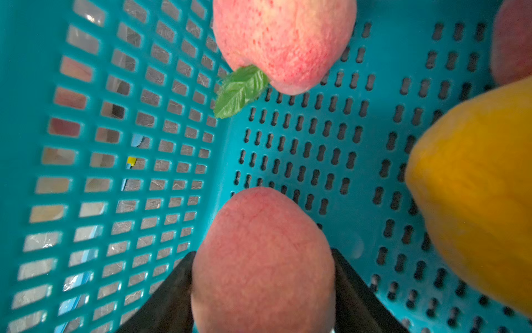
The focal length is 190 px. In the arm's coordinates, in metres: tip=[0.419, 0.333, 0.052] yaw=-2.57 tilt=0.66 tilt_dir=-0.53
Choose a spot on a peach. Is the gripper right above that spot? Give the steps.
Peach: pixel (261, 231)
Going straight down, the gripper lands at: (263, 267)
Offset right in the image ≈ 0.007 m
Offset up in the image ≈ 0.022 m
Image right, in the arm's axes = (cos(yaw), sin(yaw)) = (cos(-2.57), sin(-2.57)) = (-0.841, -0.541)
Image up, in the arm's axes = (-sin(yaw), cos(yaw)) = (0.541, -0.841)
Move = offset right × image right + offset up × image up = 0.007 × (-0.841, -0.541) + 0.022 × (0.541, -0.841) = (0.006, -0.022) m
Target = tip + move = (0.419, 0.333) + (0.006, -0.022) = (0.425, 0.311) m
Length of the move = √(0.006² + (-0.022)²) = 0.023 m
Lined up (within 0.02 m)? 0.023 ≥ 0.02, so no
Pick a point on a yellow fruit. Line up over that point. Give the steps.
Yellow fruit: pixel (474, 188)
Going straight down, the gripper lands at: (263, 267)
Offset right in the image ≈ 0.074 m
Offset up in the image ≈ 0.038 m
Image right, in the arm's axes = (cos(yaw), sin(yaw)) = (cos(-2.57), sin(-2.57)) = (-0.841, -0.541)
Image up, in the arm's axes = (-sin(yaw), cos(yaw)) = (0.541, -0.841)
Move = offset right × image right + offset up × image up = 0.074 × (-0.841, -0.541) + 0.038 × (0.541, -0.841) = (-0.042, -0.072) m
Target = tip + move = (0.419, 0.333) + (-0.042, -0.072) = (0.377, 0.261) m
Length of the move = √((-0.042)² + (-0.072)²) = 0.083 m
Lined up to begin with (within 0.02 m)? 0.083 ≥ 0.02, so no
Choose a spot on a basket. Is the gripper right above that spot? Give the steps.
Basket: pixel (287, 144)
Going straight down, the gripper lands at: (263, 267)
Offset right in the image ≈ 0.007 m
Offset up in the image ≈ 0.064 m
Image right, in the arm's axes = (cos(yaw), sin(yaw)) = (cos(-2.57), sin(-2.57)) = (-0.841, -0.541)
Image up, in the arm's axes = (-sin(yaw), cos(yaw)) = (0.541, -0.841)
Move = offset right × image right + offset up × image up = 0.007 × (-0.841, -0.541) + 0.064 × (0.541, -0.841) = (0.029, -0.058) m
Target = tip + move = (0.419, 0.333) + (0.029, -0.058) = (0.448, 0.275) m
Length of the move = √(0.029² + (-0.058)²) = 0.065 m
Lined up (within 0.02 m)? 0.065 ≥ 0.02, so no
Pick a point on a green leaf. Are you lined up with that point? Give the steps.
Green leaf: pixel (241, 89)
Going straight down, the gripper lands at: (263, 267)
Offset right in the image ≈ -0.016 m
Offset up in the image ≈ 0.093 m
Image right, in the arm's axes = (cos(yaw), sin(yaw)) = (cos(-2.57), sin(-2.57)) = (-0.841, -0.541)
Image up, in the arm's axes = (-sin(yaw), cos(yaw)) = (0.541, -0.841)
Move = offset right × image right + offset up × image up = -0.016 × (-0.841, -0.541) + 0.093 × (0.541, -0.841) = (0.064, -0.070) m
Target = tip + move = (0.419, 0.333) + (0.064, -0.070) = (0.483, 0.263) m
Length of the move = √(0.064² + (-0.070)²) = 0.095 m
Lined up (within 0.02 m)? 0.095 ≥ 0.02, so no
